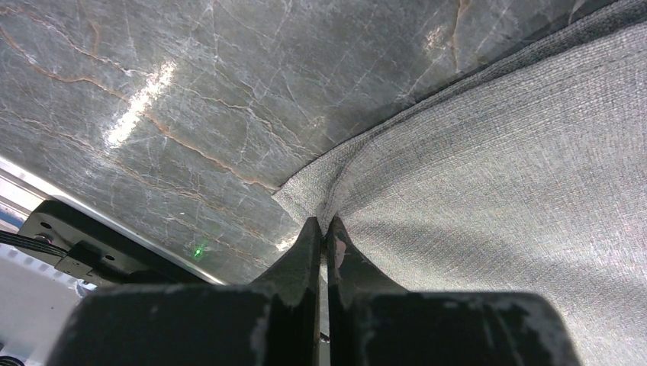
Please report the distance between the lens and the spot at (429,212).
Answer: 6.2 in
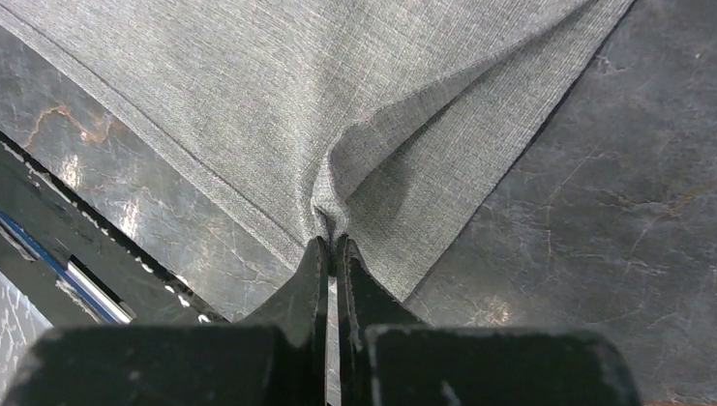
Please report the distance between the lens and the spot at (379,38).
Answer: 5.9 in
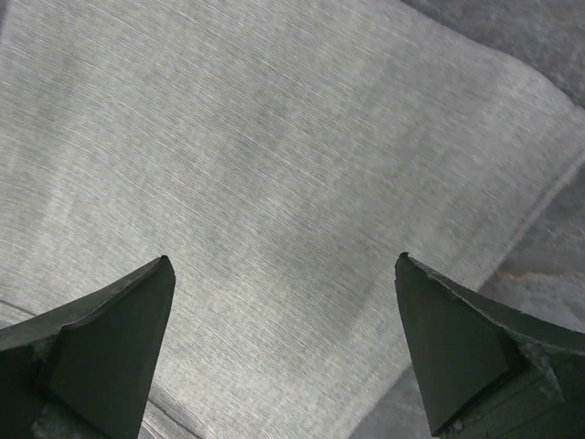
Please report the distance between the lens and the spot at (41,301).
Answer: 9.3 in
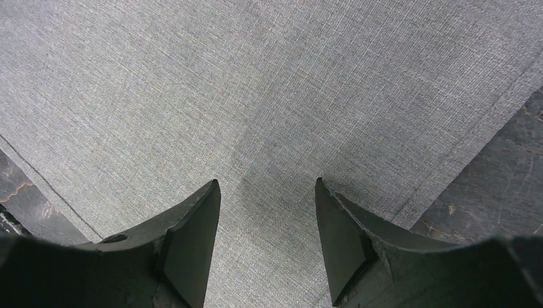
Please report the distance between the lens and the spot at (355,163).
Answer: 5.8 in
